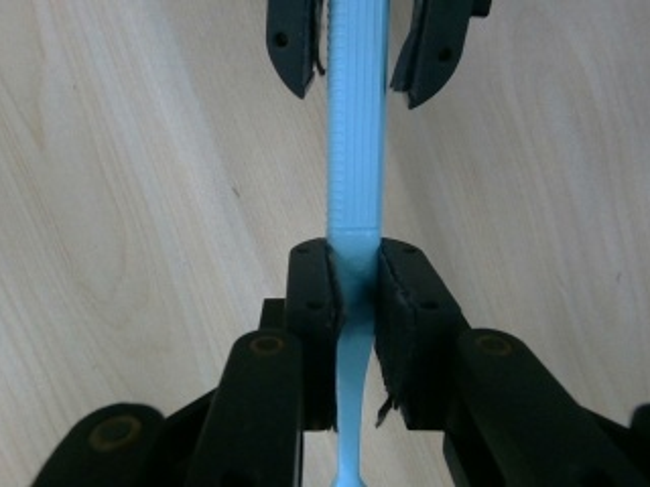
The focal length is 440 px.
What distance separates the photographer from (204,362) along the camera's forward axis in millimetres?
191

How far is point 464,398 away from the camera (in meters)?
0.066

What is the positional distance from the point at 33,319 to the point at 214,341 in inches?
3.24

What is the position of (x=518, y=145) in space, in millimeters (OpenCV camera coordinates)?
(76, -39, 174)

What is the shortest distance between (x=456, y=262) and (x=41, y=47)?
0.625 feet

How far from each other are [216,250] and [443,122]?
4.16 inches

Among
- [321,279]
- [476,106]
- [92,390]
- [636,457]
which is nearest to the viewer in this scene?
[636,457]

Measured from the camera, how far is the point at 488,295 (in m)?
0.182

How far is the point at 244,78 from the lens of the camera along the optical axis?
0.175 metres

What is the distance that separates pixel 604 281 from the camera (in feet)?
0.588

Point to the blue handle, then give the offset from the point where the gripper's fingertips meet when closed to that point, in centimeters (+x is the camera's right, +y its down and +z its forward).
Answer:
(354, 143), offset (-0.2, -2.6, -3.0)

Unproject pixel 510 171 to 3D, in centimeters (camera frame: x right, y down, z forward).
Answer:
(7.3, -2.9, 17.5)

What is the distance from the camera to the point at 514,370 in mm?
63

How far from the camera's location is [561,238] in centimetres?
17.8

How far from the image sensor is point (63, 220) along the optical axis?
186 mm

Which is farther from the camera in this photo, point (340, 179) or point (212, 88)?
point (212, 88)

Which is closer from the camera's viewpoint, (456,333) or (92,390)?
(456,333)

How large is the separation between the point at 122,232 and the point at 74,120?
5.0 cm
